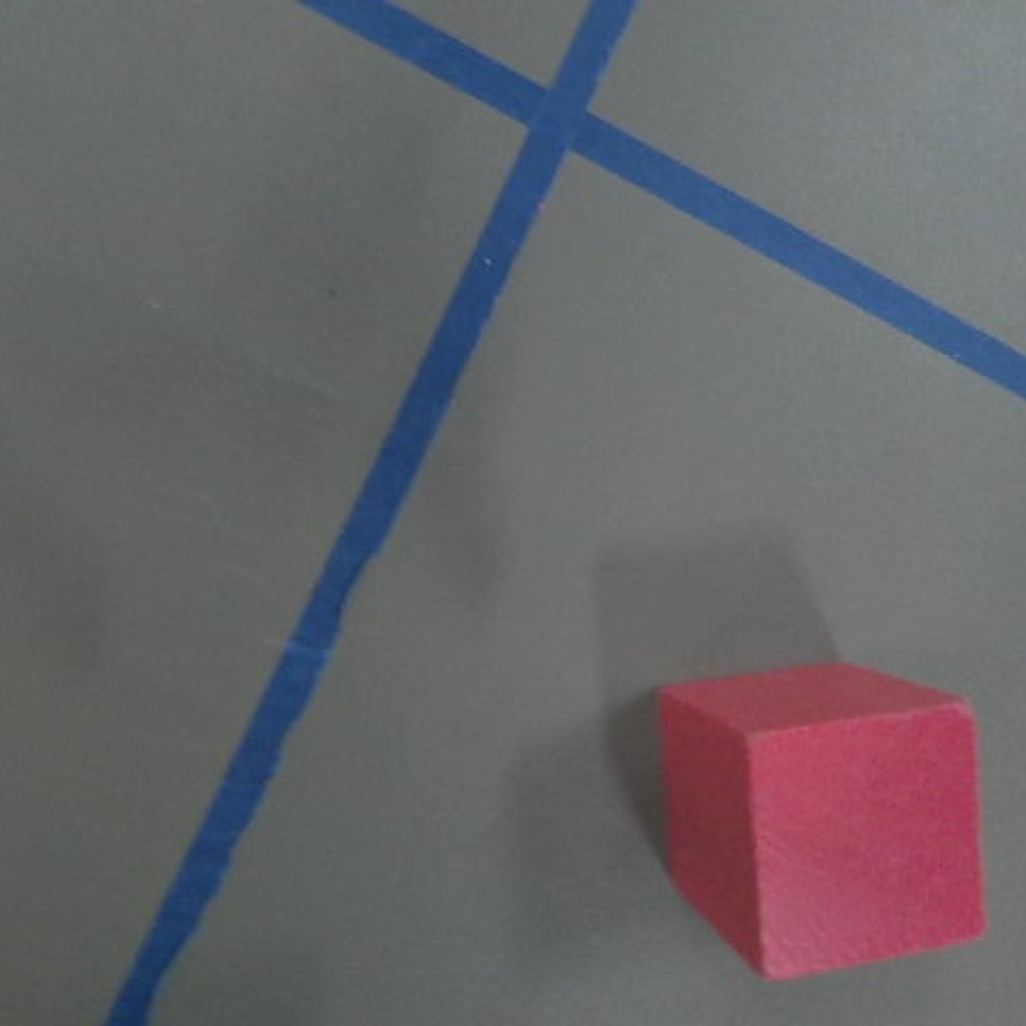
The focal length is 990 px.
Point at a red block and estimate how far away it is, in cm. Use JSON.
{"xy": [819, 781], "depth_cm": 19.2}
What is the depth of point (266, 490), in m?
0.220
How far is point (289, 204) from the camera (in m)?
0.219
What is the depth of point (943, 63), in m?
0.245
